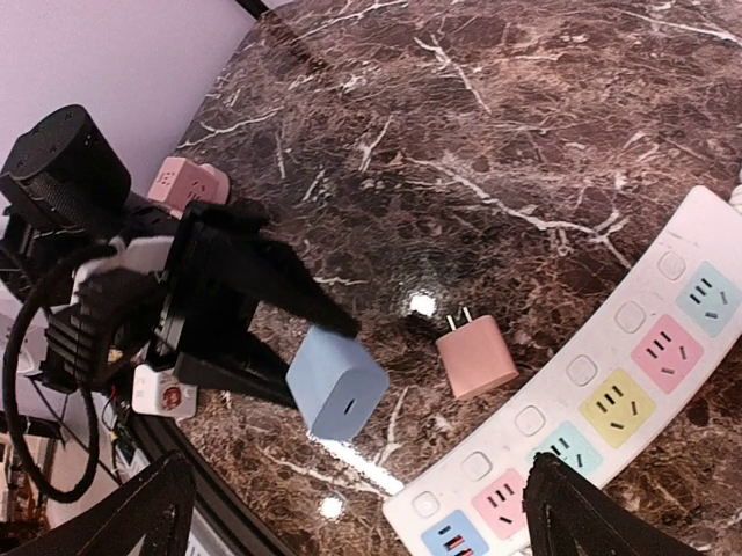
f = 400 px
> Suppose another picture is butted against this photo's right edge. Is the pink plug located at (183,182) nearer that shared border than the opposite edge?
no
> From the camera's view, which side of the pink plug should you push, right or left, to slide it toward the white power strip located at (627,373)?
left
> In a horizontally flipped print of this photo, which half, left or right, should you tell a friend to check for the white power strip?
left
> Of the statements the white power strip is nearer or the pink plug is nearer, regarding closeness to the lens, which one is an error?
the pink plug is nearer
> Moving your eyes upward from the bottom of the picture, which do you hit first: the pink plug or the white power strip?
the white power strip
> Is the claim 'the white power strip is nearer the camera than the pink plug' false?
no
